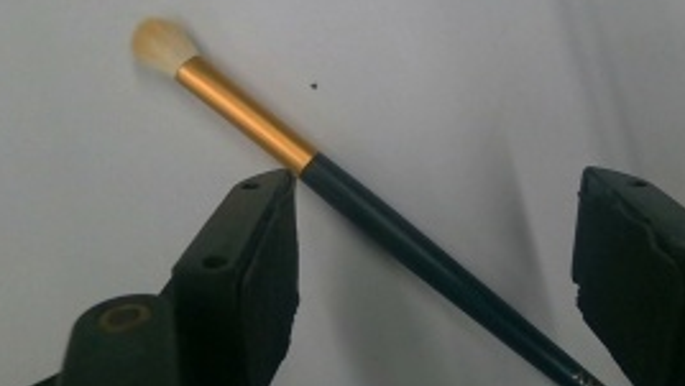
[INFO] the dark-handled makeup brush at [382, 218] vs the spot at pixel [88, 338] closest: The spot at pixel [88, 338]
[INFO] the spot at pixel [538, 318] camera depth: 122 millimetres
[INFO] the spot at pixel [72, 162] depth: 133 millimetres
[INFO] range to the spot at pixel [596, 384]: 117 millimetres
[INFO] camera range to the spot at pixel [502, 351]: 123 millimetres
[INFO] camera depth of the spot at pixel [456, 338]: 124 millimetres
